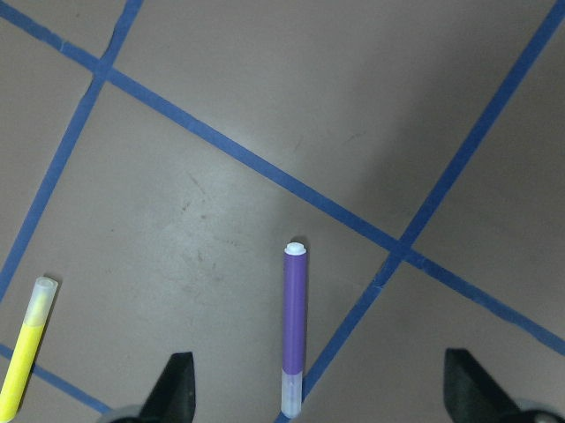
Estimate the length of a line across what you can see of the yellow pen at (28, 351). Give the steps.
True size: about 1.7 cm
Edges: (15, 346), (37, 354)
Size in pixels = sqrt((37 - 15)^2 + (354 - 346)^2) = 23 px
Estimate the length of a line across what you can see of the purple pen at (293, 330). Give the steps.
True size: about 1.7 cm
Edges: (283, 330), (306, 330)
Size in pixels = 306 - 283 = 23 px
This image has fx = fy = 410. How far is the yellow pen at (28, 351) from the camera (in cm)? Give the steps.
Distance = focal length * true size / size in pixels = 410 * 1.7 / 23 = 30.3 cm
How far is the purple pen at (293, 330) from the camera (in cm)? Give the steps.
Distance = focal length * true size / size in pixels = 410 * 1.7 / 23 = 30.3 cm
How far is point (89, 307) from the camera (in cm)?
31.9
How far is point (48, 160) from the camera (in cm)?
29.7
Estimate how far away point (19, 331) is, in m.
0.328
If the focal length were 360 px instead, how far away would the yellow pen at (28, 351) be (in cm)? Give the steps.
Distance = focal length * true size / size in pixels = 360 * 1.7 / 23 = 26.6 cm
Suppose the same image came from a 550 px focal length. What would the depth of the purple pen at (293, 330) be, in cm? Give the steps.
Distance = focal length * true size / size in pixels = 550 * 1.7 / 23 = 40.7 cm
